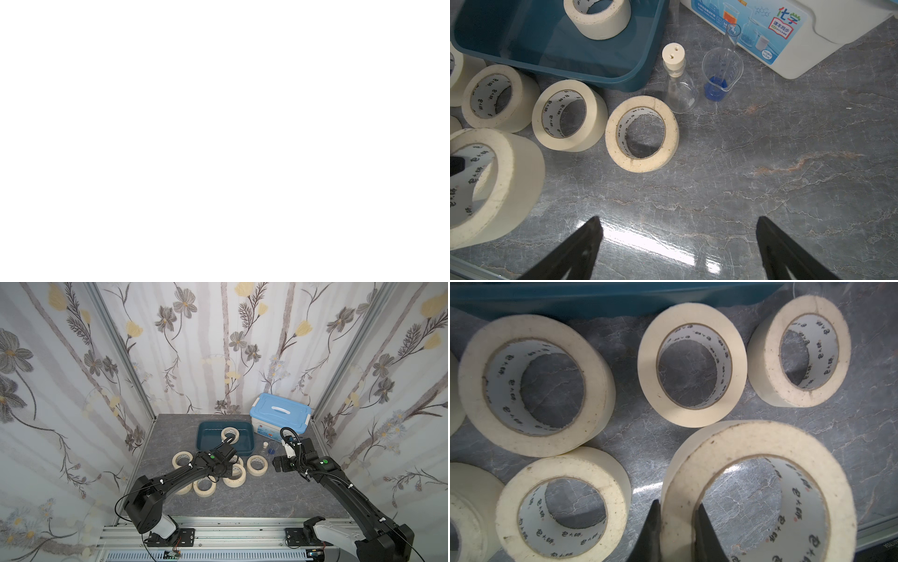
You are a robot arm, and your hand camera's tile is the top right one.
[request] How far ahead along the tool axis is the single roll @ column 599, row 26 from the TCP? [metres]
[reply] 0.282 m or so.
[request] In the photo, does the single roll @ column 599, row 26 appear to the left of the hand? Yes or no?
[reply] yes
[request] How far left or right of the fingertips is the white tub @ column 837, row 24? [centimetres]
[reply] For the white tub @ column 837, row 24: 16.8 cm to the right.
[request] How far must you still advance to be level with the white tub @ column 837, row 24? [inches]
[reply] 5.4 in from the fingertips.
